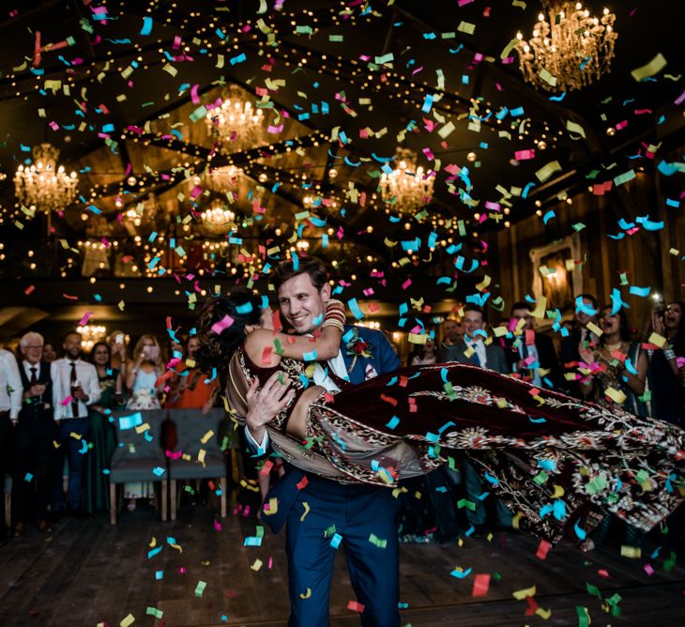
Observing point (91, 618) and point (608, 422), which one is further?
point (91, 618)

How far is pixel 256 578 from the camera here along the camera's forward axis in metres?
3.87

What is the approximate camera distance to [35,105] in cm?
966

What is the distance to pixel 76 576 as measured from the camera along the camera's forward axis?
4020 millimetres

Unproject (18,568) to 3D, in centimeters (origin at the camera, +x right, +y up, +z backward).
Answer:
(-213, -167, -420)

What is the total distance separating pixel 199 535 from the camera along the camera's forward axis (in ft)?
16.9

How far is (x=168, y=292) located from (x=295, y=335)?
40.1 ft

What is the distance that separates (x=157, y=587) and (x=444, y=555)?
74.1 inches

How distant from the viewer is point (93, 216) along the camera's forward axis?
15.0m

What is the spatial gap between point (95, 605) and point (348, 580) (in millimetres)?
1395

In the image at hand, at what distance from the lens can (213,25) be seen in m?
7.79

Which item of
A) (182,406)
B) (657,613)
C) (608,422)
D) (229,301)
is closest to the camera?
(608,422)

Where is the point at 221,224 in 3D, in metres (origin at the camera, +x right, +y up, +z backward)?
(-2.27, 1.67, -12.06)

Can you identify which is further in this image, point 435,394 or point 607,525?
point 607,525

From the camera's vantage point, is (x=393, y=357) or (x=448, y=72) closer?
(x=393, y=357)

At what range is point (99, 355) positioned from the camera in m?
6.64

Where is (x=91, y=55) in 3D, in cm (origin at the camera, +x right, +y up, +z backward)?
(-355, 365, -907)

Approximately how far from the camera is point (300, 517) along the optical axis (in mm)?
1917

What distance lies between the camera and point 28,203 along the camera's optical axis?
8023mm

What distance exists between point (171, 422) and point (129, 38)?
576 centimetres

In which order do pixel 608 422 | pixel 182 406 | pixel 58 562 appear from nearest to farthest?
pixel 608 422 → pixel 58 562 → pixel 182 406

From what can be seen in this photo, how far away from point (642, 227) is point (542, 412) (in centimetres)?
703

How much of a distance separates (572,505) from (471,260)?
41.4 feet
